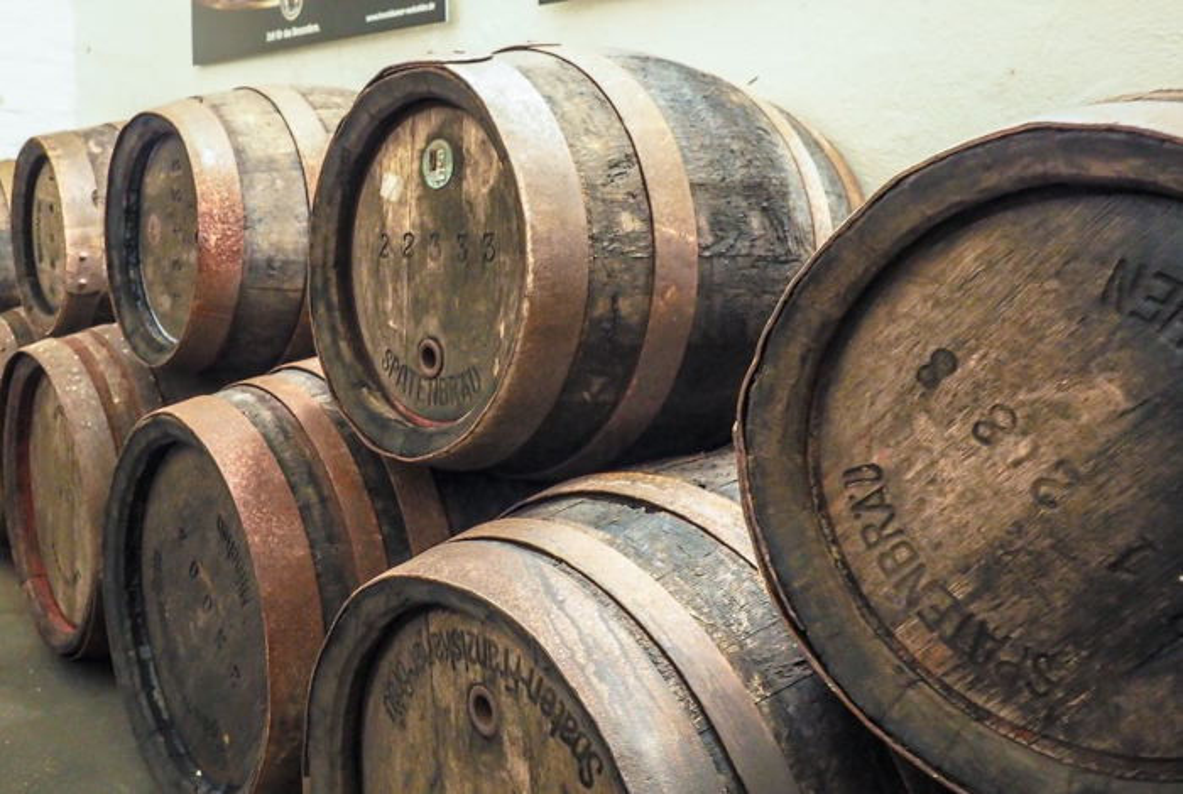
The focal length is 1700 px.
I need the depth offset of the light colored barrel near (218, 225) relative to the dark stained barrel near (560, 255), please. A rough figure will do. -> That's about 0.7 m.
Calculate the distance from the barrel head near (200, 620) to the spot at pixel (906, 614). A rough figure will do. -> Straight line: 1.3 m.
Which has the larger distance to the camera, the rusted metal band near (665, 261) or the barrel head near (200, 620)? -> Farther: the barrel head
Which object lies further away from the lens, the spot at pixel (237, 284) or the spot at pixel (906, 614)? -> The spot at pixel (237, 284), I'd say.
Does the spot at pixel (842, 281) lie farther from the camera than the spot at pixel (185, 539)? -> No.
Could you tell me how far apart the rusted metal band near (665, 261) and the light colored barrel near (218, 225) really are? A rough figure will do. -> Just about 1.0 m.
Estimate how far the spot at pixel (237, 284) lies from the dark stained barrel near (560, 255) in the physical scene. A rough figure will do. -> 0.9 m or so.
